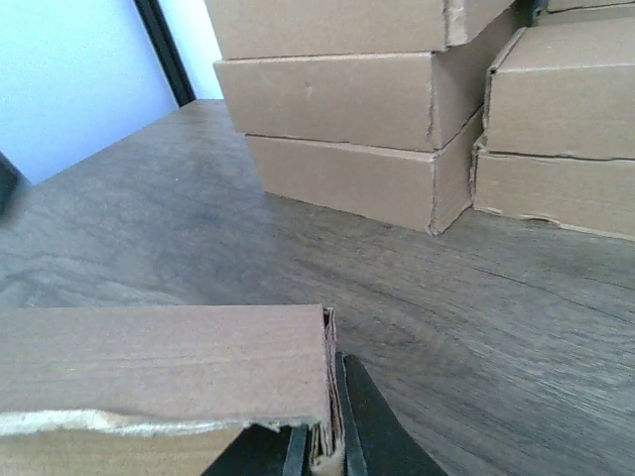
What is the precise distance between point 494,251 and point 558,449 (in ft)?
0.415

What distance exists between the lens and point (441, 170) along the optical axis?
254 millimetres

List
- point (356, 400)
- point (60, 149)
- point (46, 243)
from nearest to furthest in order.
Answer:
point (356, 400) < point (46, 243) < point (60, 149)

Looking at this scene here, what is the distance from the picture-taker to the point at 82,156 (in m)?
0.641

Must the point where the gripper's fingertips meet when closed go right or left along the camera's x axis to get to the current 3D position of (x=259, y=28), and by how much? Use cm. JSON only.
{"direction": "left", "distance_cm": 4.0}

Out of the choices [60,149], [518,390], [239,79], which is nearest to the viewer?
[518,390]

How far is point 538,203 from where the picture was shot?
0.859ft

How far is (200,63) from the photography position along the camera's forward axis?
694 mm

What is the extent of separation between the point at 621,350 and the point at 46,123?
729mm

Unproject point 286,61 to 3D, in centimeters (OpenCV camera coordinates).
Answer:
(-2.0, -12.3, 26.8)

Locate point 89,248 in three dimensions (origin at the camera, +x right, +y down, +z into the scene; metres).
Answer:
(-0.218, 0.010, 0.370)

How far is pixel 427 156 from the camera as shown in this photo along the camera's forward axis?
0.249 metres

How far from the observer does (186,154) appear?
1.675 feet

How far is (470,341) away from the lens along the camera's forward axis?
0.208 metres

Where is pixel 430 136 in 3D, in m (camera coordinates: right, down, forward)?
(0.072, -0.064, 0.243)

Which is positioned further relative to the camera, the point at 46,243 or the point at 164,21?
the point at 164,21

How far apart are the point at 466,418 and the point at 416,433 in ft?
0.080

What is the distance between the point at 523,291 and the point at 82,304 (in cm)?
31.7

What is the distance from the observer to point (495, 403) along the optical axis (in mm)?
180

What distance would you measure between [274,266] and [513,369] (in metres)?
0.171

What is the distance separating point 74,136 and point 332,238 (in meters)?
0.541

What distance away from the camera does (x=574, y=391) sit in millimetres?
177

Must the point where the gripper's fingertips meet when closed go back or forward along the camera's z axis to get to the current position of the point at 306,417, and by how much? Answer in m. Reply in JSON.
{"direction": "back", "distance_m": 0.034}

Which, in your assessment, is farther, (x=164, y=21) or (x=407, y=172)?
(x=164, y=21)

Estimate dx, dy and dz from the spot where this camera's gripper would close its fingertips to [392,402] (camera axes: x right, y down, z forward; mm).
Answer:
(37, 47, 96)

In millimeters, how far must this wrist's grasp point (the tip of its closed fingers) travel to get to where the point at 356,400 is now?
27

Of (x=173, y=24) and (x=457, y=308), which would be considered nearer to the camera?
(x=457, y=308)
